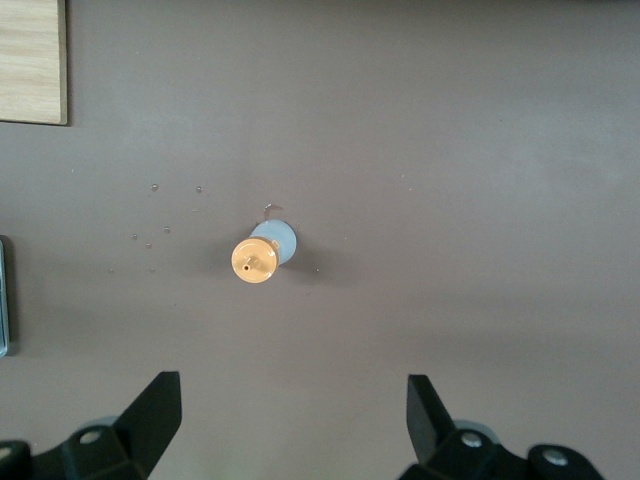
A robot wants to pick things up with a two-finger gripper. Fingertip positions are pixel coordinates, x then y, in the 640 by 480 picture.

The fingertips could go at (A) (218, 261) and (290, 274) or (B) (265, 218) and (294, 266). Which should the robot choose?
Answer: A

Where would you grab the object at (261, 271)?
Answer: [[235, 235], [280, 279]]

